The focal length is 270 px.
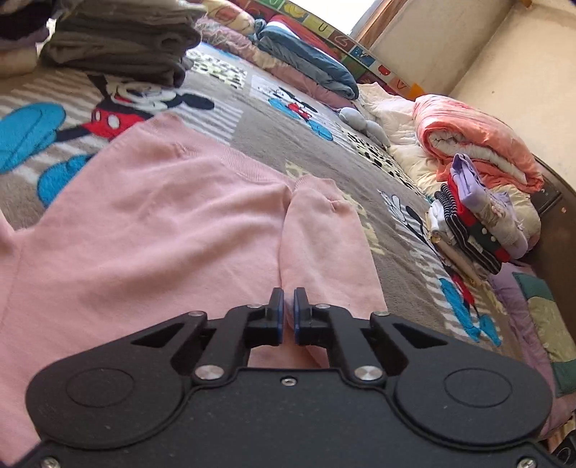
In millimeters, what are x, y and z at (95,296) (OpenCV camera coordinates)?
(-95, 32, 104)

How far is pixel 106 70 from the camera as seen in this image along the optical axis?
0.275 meters

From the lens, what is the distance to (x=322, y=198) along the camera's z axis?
0.881 feet

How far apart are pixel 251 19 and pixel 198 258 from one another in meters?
1.310

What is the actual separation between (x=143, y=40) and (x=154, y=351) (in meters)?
0.424

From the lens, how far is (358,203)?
0.409 m

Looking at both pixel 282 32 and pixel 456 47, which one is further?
pixel 456 47

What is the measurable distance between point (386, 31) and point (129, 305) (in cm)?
191.2

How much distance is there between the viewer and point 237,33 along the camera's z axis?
3.039ft

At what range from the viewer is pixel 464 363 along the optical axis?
5.5 centimetres

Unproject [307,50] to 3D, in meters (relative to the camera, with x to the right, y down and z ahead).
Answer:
(0.082, -0.820, 1.020)

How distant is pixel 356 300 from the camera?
200 millimetres

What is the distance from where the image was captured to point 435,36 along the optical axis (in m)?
1.288

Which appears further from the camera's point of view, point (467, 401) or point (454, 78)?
point (454, 78)

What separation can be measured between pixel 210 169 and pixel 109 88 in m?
0.212

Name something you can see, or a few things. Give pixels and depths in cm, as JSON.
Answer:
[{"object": "pink sweater", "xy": [143, 216], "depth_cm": 15.6}, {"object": "orange quilt", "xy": [477, 141], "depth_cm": 76.5}, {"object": "Mickey Mouse blanket", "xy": [273, 121], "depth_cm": 45.4}]

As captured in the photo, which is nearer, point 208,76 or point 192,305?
point 192,305

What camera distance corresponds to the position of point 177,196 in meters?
0.185
